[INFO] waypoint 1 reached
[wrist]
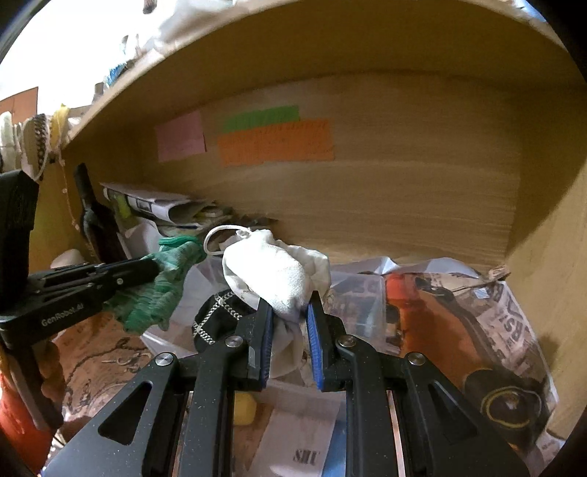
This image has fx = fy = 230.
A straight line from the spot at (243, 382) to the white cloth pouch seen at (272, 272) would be 64 mm long.
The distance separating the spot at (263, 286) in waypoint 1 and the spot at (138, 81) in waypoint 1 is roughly 217 mm.
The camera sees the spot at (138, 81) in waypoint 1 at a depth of 137 mm.
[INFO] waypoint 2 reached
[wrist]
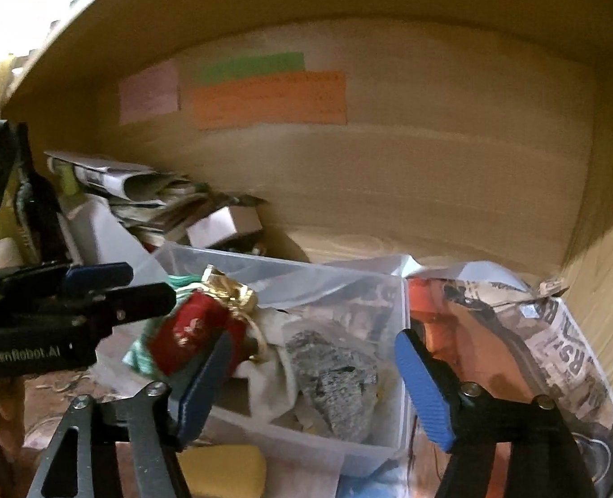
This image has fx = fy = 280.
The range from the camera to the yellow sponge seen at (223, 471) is 123 mm.
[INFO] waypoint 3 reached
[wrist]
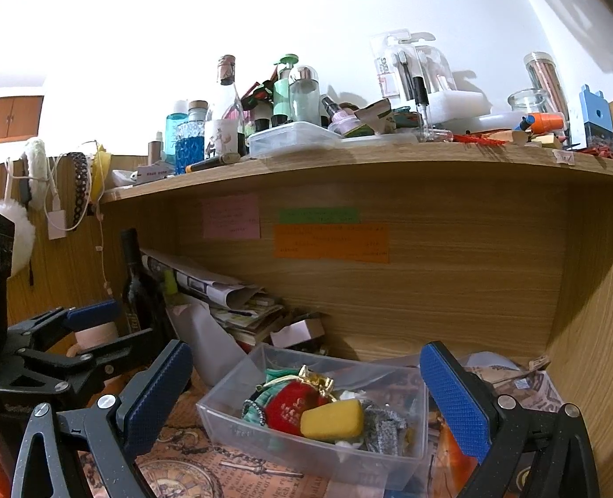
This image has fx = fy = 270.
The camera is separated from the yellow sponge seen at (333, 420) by 232 mm.
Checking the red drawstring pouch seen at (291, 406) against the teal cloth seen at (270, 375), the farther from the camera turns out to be the teal cloth.
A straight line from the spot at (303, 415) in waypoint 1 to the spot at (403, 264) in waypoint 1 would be 281 mm long.
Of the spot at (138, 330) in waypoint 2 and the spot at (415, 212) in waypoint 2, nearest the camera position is the spot at (138, 330) in waypoint 2.
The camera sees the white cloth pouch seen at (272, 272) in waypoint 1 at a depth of 119 mm.
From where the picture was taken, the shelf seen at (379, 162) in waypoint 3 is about 204 mm away.
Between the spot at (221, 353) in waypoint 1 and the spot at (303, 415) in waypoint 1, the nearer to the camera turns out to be the spot at (221, 353) in waypoint 1.
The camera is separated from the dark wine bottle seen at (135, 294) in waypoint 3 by 363 mm.
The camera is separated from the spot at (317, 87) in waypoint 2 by 277 mm.
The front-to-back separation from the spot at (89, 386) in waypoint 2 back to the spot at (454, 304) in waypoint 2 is 121 mm.
